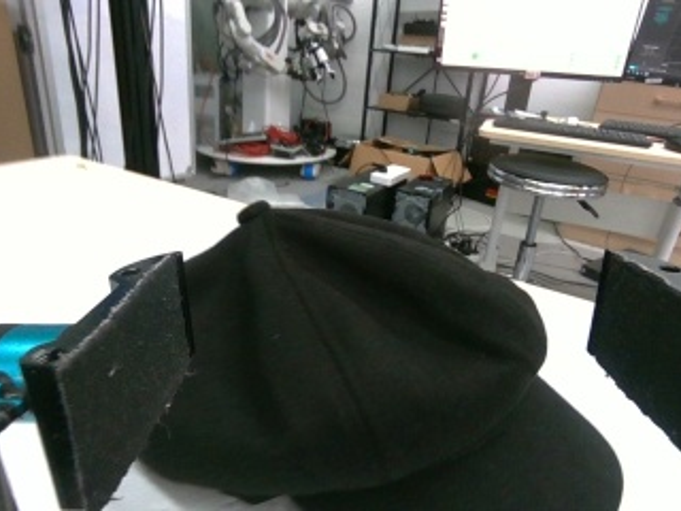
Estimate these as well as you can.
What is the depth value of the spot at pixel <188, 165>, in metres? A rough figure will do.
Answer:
2.7
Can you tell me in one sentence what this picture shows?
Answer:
A black cap lies on a white table between two dark gripper fingers, with a cluttered room behind it containing a robot arm, shelves, a stool and a desk with screens.
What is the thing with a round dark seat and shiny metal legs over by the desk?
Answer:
It is a stool.
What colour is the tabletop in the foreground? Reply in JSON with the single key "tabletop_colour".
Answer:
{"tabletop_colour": "white"}
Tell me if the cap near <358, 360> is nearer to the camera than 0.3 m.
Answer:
Yep.
